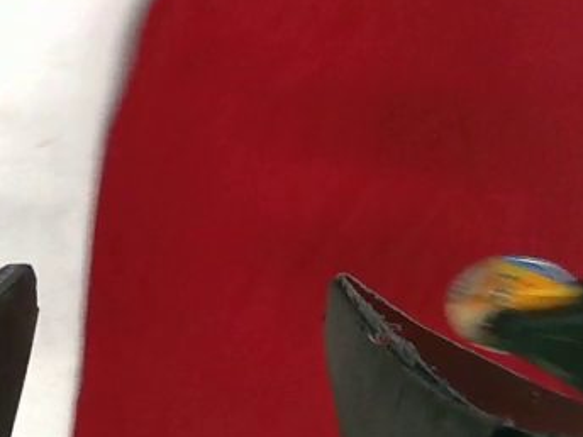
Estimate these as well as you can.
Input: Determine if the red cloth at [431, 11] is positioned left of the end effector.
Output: No
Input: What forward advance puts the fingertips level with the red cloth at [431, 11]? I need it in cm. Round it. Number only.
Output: 29
